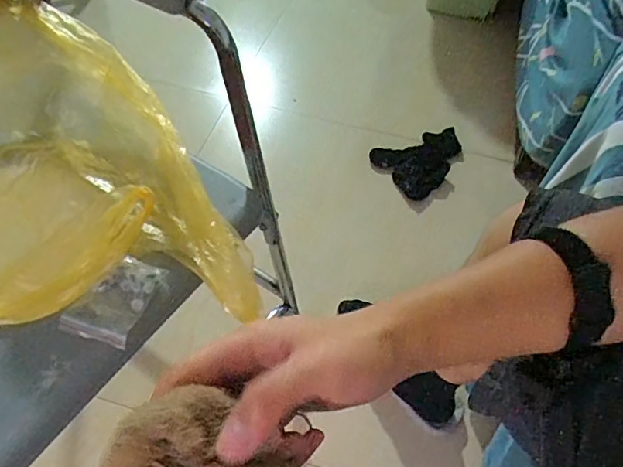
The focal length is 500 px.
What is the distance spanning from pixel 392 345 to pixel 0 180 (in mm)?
532

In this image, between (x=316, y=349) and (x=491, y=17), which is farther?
(x=491, y=17)

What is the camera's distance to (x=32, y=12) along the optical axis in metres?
0.57

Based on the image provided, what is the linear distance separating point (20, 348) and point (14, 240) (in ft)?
0.45

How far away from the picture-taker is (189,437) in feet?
0.75

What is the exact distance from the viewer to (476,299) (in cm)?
30.1

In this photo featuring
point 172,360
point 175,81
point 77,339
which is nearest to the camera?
point 77,339

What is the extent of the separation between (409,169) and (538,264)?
0.86m

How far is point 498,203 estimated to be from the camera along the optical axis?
1100 millimetres

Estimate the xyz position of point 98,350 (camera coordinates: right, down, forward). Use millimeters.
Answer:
(-199, 110, 464)

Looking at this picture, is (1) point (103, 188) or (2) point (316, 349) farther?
(1) point (103, 188)

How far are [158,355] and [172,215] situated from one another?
440mm

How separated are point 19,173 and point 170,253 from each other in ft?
0.76

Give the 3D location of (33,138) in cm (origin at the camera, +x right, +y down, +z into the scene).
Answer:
(-33.5, -11.5, 59.8)

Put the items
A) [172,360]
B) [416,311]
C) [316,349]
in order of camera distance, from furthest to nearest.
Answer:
[172,360]
[416,311]
[316,349]

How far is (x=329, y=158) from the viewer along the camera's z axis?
110.7 cm

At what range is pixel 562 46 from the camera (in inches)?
35.79

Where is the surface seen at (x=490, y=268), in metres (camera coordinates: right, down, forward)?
(0.115, 0.023, 0.318)

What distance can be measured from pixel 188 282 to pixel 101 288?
0.275 ft

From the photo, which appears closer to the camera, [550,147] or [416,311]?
[416,311]

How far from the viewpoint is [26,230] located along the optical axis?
55.0cm

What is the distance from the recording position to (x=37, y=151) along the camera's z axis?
594 millimetres

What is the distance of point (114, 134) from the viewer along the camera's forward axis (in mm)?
591
